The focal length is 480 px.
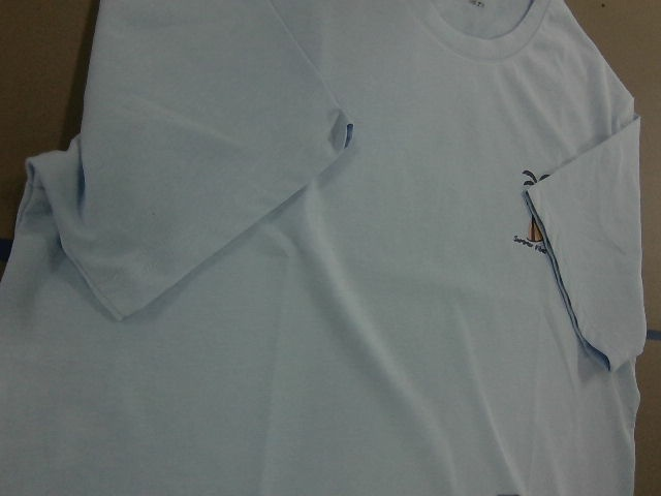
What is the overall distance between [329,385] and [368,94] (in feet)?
0.630

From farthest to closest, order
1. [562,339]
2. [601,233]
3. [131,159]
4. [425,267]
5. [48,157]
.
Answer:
1. [601,233]
2. [562,339]
3. [425,267]
4. [131,159]
5. [48,157]

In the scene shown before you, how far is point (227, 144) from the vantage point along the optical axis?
0.888ft

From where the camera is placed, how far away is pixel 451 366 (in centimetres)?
34.3

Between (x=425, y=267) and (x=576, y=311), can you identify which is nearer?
(x=425, y=267)

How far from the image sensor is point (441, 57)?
361 millimetres

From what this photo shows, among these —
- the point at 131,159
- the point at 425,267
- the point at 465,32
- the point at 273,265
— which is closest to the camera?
the point at 131,159

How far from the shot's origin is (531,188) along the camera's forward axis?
0.399 m

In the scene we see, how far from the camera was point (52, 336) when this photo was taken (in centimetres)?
22.1

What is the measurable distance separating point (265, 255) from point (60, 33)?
0.151m

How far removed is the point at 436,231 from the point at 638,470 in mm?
332

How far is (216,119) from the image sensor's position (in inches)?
10.58

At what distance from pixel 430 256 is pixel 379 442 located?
129 mm

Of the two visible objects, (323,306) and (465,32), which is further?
(465,32)

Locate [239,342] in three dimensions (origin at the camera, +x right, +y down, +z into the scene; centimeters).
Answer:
(-5.1, 5.1, 26.6)

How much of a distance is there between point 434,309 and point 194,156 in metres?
0.191

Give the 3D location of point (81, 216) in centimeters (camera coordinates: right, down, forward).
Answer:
(-11.8, -1.6, 22.8)

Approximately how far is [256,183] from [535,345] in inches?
10.43

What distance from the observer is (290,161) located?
0.952 ft

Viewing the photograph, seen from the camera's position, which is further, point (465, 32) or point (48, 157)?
point (465, 32)

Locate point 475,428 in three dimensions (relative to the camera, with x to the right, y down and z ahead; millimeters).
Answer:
(105, 130, 350)

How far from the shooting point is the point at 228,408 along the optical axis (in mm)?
260

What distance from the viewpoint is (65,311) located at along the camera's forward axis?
22.5 cm
